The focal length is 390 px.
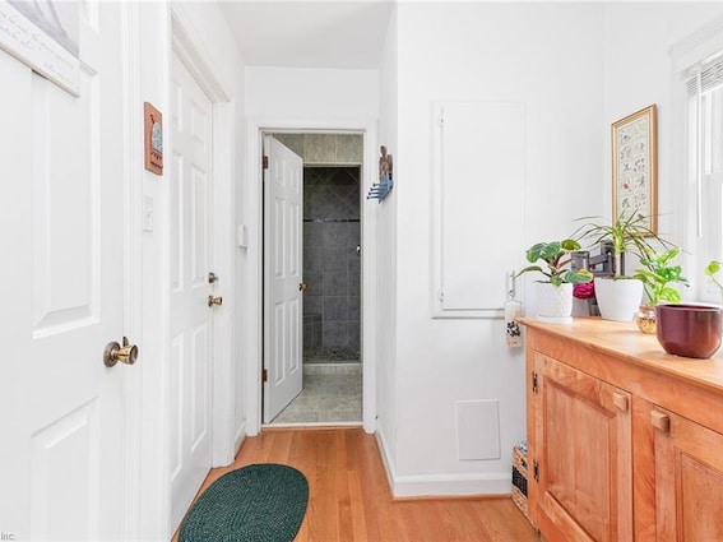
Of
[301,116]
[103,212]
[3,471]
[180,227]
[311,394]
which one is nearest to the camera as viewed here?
[3,471]

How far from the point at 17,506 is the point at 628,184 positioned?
233cm

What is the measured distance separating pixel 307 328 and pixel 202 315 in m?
2.64

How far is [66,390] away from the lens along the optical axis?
898mm

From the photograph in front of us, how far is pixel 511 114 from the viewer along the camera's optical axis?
1.91 meters

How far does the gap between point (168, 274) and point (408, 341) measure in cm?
109

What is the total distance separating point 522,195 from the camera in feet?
6.28

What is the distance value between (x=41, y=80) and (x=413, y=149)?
142 cm

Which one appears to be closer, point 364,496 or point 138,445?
point 138,445

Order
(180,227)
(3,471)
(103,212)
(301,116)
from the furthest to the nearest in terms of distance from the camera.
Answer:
(301,116) → (180,227) → (103,212) → (3,471)

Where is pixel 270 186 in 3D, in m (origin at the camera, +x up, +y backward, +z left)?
(0.59, -2.78, 0.63)

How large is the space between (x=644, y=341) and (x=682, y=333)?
0.23 meters

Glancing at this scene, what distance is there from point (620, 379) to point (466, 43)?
1674 millimetres

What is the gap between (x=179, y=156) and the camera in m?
1.71

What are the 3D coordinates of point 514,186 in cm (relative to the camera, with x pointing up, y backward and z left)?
(42, -192, -77)

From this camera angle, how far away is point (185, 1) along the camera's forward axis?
1.60 meters

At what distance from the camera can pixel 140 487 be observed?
49.0 inches

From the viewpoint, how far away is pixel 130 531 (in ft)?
3.90

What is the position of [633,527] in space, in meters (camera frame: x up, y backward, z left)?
(-0.66, -0.97, -0.70)

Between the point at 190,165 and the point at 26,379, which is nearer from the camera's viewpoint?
the point at 26,379

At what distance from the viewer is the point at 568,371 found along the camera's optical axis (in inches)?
49.7

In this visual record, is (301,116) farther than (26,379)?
Yes

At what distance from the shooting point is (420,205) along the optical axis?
190 centimetres
